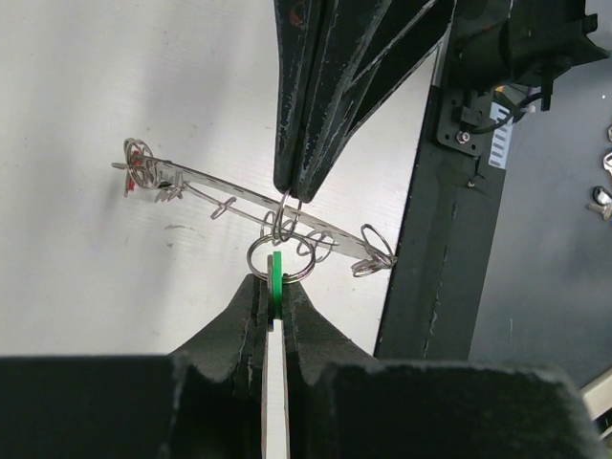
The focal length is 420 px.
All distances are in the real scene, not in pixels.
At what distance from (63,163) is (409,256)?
35.1cm

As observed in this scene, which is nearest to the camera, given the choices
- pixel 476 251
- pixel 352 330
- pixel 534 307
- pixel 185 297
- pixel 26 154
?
pixel 26 154

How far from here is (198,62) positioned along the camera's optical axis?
0.36m

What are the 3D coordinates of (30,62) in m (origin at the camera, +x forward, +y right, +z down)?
(0.311, -0.217, -0.131)

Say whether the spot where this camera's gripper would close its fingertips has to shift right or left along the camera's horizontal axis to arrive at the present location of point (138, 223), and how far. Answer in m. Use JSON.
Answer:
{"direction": "left", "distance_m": 0.134}

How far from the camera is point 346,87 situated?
4.95 inches

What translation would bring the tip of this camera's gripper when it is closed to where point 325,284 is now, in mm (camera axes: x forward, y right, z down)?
(275, 30, 36)

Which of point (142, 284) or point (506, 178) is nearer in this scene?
point (142, 284)

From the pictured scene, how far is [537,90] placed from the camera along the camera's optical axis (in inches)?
20.51

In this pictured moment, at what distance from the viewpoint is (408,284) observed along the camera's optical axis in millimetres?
467

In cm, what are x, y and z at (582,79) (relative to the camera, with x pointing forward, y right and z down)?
(57.1, 36.7, -19.9)

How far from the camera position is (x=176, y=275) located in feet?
1.19

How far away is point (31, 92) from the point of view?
31.2 centimetres

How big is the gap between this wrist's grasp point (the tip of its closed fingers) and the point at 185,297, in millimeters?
243

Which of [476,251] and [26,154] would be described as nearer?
[26,154]

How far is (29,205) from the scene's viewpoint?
0.32 metres

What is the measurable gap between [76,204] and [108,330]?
10.9 centimetres

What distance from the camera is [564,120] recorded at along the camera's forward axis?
1.841ft

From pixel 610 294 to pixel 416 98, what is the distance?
16.63 inches

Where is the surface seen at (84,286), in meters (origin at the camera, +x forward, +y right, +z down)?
(0.333, -0.184, 0.047)

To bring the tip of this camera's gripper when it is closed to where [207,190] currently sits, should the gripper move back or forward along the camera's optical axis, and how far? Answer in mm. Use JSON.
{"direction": "forward", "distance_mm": 224}

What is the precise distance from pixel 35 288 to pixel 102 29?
0.22 meters

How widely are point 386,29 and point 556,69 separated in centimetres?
35.5

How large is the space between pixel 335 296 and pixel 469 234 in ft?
0.62

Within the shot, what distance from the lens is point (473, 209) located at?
50.0cm

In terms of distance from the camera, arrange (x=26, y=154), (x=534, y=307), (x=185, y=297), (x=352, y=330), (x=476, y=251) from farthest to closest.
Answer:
(x=534, y=307) > (x=476, y=251) > (x=352, y=330) > (x=185, y=297) > (x=26, y=154)

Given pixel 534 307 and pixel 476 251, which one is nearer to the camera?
pixel 476 251
